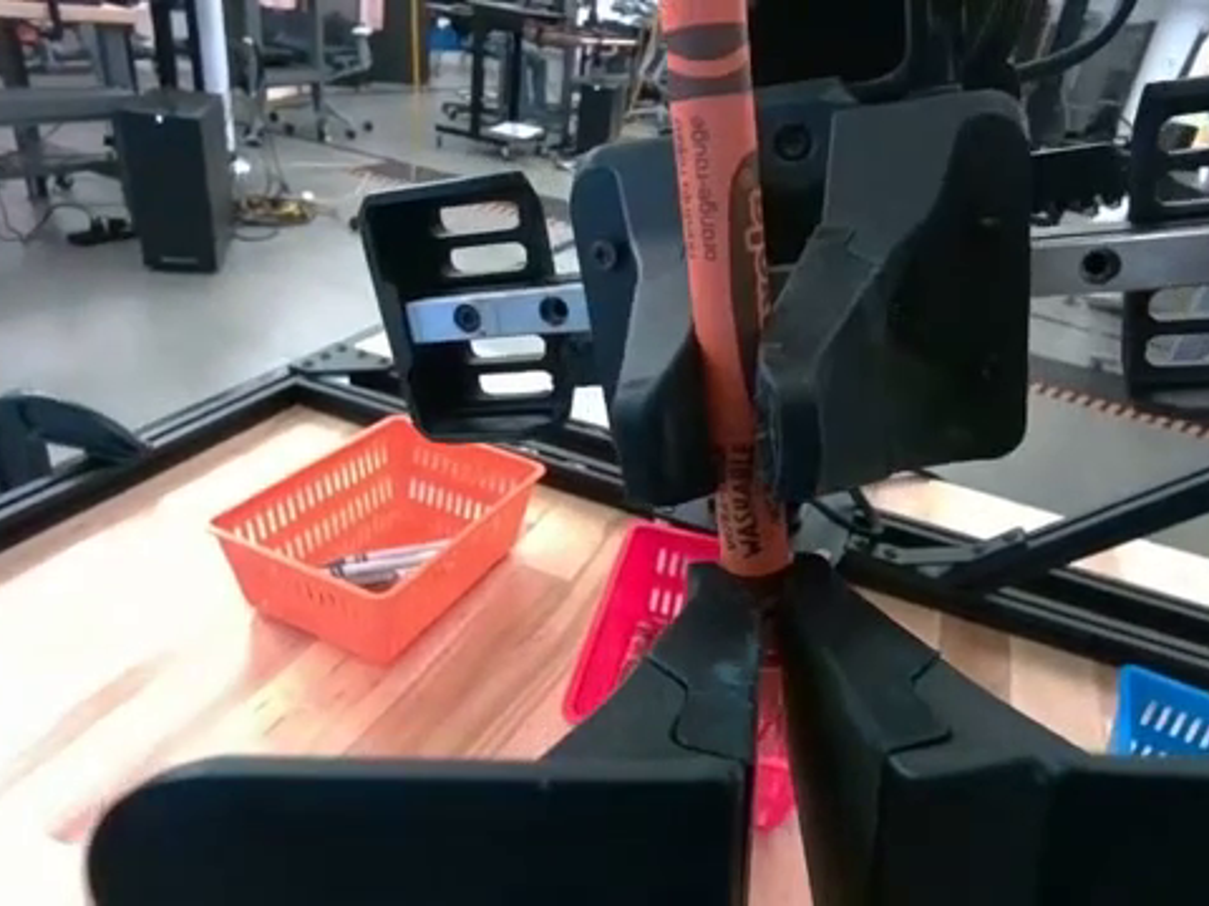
[request] What's the z-distance of the red basket at [399, 492] from the camera?
Options: 0.528 m | 0.174 m | 0.304 m
[reply] 0.528 m
[request] What does the red basket at [399, 492] measure across?
Options: 0.163 m | 0.087 m
[reply] 0.163 m
